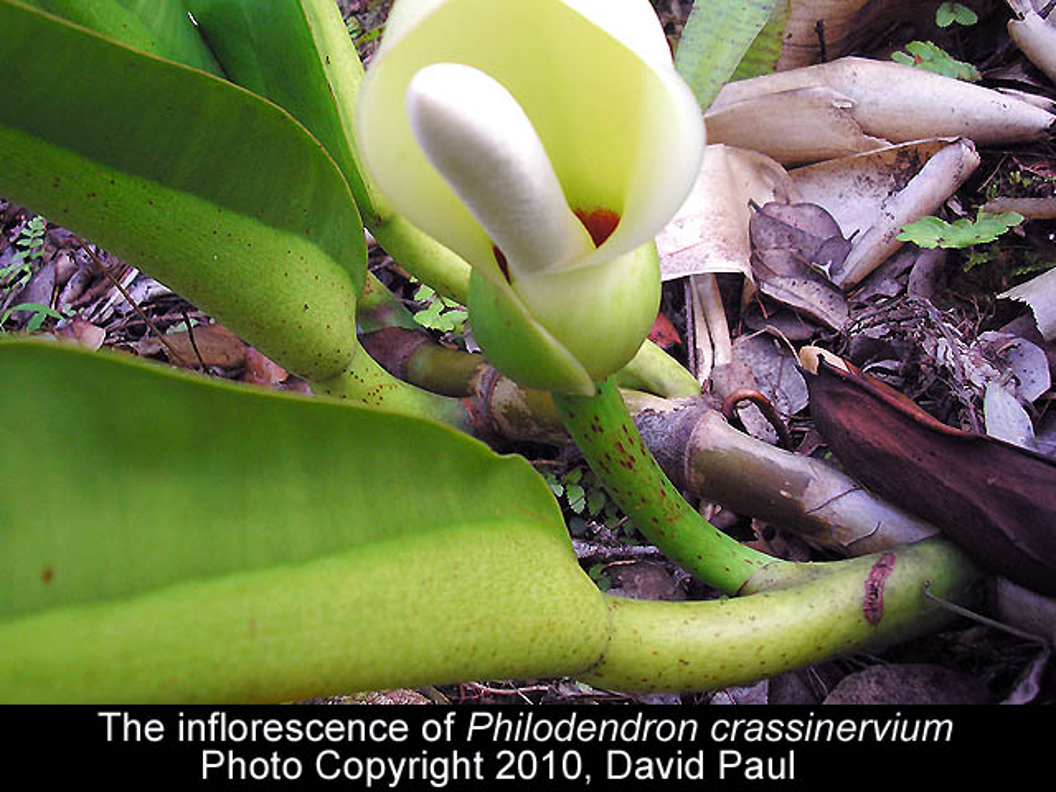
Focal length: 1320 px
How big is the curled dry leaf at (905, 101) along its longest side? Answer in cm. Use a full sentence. At full length, the curled dry leaf at (905, 101) measures close to 11.8cm.
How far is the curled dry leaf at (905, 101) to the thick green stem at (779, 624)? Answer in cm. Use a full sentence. A straight line from the curled dry leaf at (905, 101) to the thick green stem at (779, 624) would be 20.9cm long.
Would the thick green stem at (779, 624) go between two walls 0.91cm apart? no
